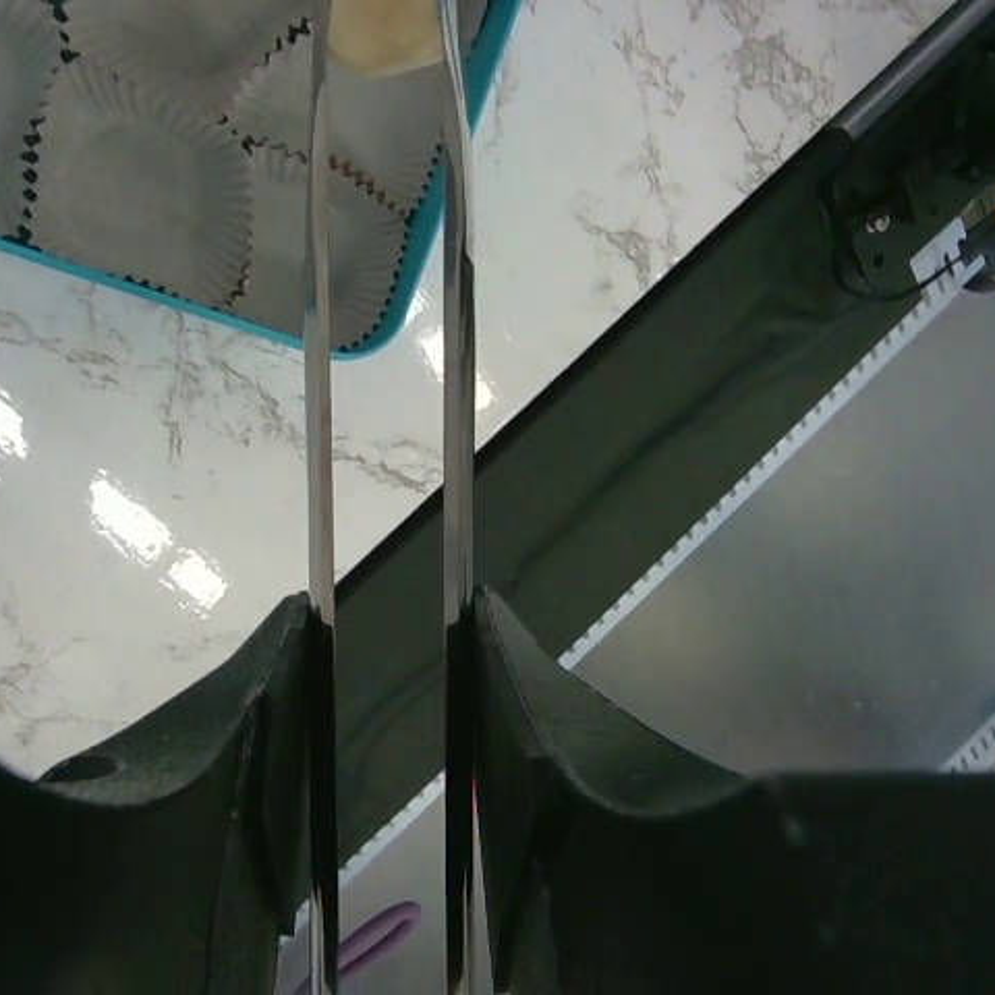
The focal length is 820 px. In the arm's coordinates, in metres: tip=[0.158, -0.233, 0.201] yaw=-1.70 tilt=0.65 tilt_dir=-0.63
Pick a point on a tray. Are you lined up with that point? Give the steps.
Tray: at (421, 216)
Going straight down, the gripper lands at: (226, 404)
Offset right in the picture ≈ 0.067 m
Offset up in the picture ≈ 0.070 m
Picture right, in the arm's axes = (cos(yaw), sin(yaw)) = (cos(-1.70), sin(-1.70)) = (-0.129, -0.992)
Picture up, in the arm's axes = (-sin(yaw), cos(yaw)) = (0.992, -0.129)
Move = offset right × picture right + offset up × picture up = 0.067 × (-0.129, -0.992) + 0.070 × (0.992, -0.129) = (0.061, -0.075) m
Goal = tip + move = (0.158, -0.233) + (0.061, -0.075) = (0.219, -0.308) m
Distance to move = √(0.061² + (-0.075)²) = 0.097 m
Lined up (within 0.02 m)? 0.097 ≥ 0.02, so no
